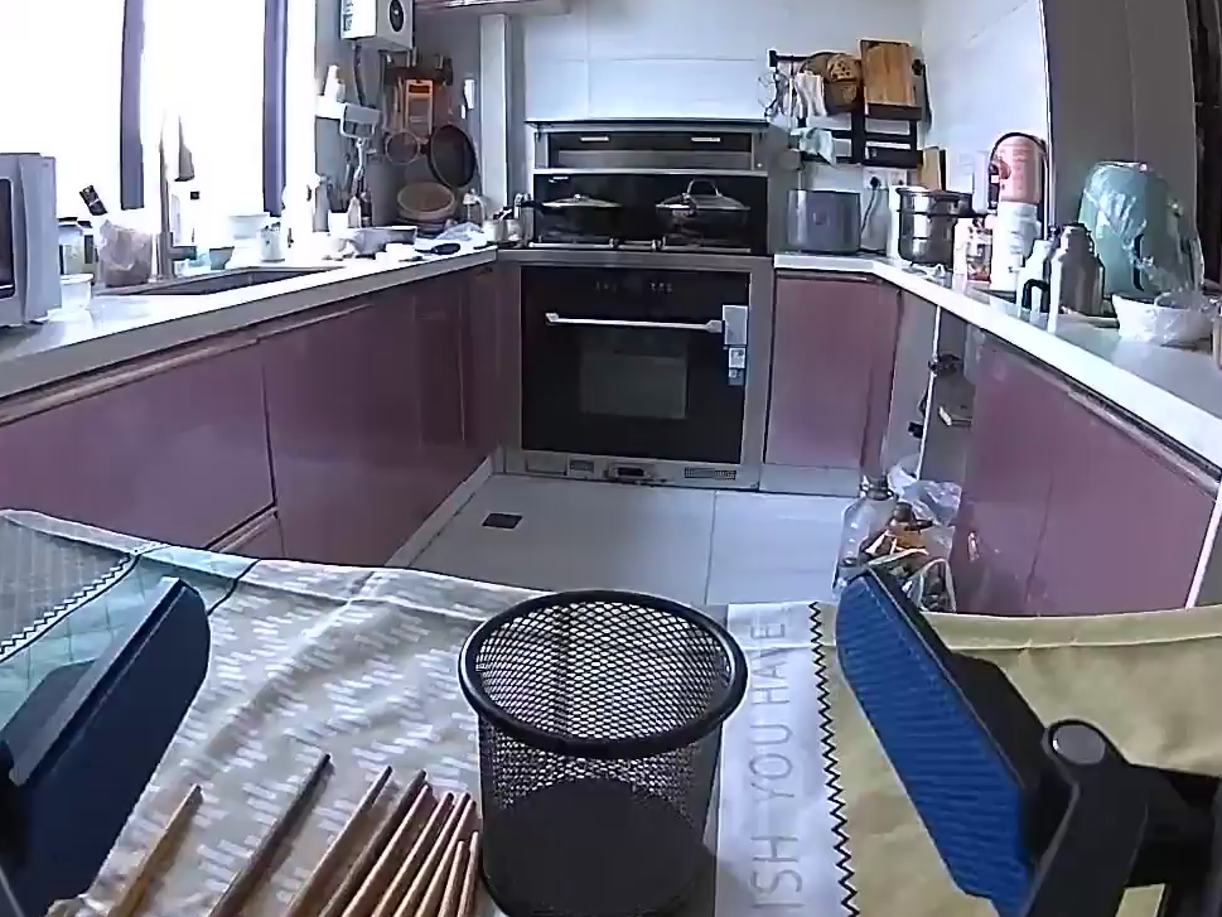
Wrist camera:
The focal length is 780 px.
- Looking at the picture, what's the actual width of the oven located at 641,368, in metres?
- The oven located at 641,368 has a width of 0.8 meters.
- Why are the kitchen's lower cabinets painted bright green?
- They aren't green; they're a pinkish purple.
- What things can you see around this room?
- There are wooden sticks like chopsticks, a black mesh cup, a tablecloth, blue gripper fingers, a built-in oven, pans, cabinets, counters and bags on the floor.
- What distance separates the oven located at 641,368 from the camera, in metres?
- Relative to the camera, the oven located at 641,368 sits at a depth of 2.5 meters.
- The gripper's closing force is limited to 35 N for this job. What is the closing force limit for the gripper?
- The gripper's closing force is limited to 35 N.
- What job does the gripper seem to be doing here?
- Probably putting chopsticks into a mesh holder.
